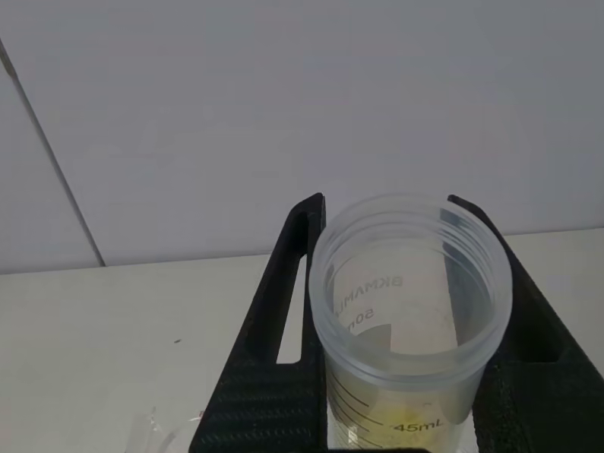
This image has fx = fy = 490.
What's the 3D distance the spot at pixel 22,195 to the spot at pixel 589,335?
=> 397 millimeters.
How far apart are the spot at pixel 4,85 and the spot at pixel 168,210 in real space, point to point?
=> 124 millimeters.
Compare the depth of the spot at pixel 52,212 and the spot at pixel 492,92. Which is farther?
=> The spot at pixel 52,212.
